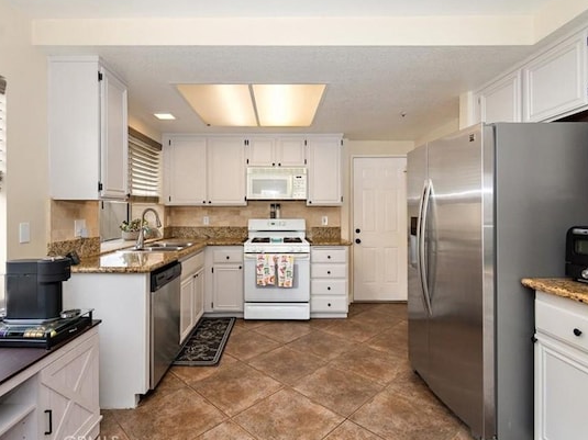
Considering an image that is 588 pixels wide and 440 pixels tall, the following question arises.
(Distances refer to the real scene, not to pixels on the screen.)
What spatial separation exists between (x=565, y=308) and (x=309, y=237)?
2958 millimetres

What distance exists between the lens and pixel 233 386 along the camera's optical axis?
2237mm

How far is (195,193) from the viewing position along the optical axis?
395 centimetres

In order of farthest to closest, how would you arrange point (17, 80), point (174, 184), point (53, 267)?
point (174, 184), point (17, 80), point (53, 267)

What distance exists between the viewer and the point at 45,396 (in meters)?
1.30

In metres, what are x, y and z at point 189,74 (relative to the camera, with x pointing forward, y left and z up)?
(2.23, 0.76, 1.06)

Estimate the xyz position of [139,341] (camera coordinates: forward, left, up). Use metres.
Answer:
(1.97, 1.00, -0.78)

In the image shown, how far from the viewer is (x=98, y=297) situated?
1.94m

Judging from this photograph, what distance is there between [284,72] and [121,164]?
4.56ft

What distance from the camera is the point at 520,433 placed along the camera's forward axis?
1.72 metres

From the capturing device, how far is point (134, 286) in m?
1.96

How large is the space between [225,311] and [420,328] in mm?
2219

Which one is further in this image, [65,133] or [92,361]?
[65,133]

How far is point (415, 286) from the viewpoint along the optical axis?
2.34m

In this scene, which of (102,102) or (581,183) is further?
(102,102)

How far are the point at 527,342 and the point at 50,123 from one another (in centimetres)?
312

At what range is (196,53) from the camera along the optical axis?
77.1 inches

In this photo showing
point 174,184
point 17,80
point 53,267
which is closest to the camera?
point 53,267

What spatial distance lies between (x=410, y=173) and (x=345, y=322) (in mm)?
1975

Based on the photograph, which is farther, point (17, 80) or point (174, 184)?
point (174, 184)

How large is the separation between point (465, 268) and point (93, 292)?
224 centimetres

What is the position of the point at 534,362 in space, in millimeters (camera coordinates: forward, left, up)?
(1696, -1222, -729)

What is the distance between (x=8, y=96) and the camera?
1.67 metres
